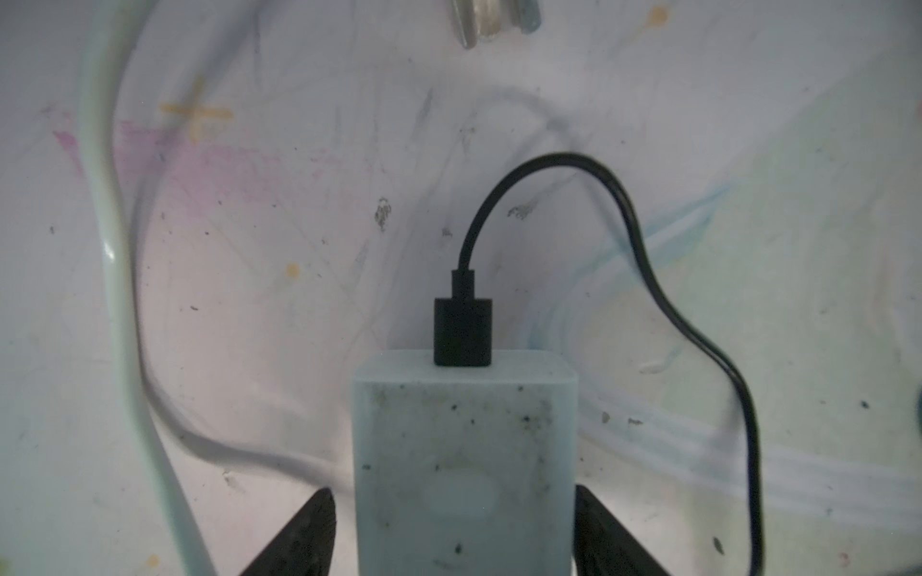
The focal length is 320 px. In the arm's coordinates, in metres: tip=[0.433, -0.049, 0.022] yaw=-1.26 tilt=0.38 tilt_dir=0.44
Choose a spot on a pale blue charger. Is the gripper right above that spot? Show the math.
Pale blue charger: pixel (464, 449)
Going straight down, the gripper lands at: (445, 502)
Offset right in the image ≈ 0.005 m
Offset up in the image ≈ 0.022 m
Image right, in the arm's axes = (cos(yaw), sin(yaw)) = (cos(-1.26), sin(-1.26)) = (0.306, -0.952)
Image up, in the arm's axes = (-sin(yaw), cos(yaw)) = (0.952, 0.306)
Move = offset right * image right + offset up * image up = 0.005 * (0.306, -0.952) + 0.022 * (0.952, 0.306) = (0.022, 0.002) m
New position = tip + move = (0.433, -0.049) + (0.022, 0.002) = (0.455, -0.047) m
Distance to move = sqrt(0.022^2 + 0.002^2) = 0.022 m
Lined up (within 0.02 m)? 0.022 >= 0.02, so no
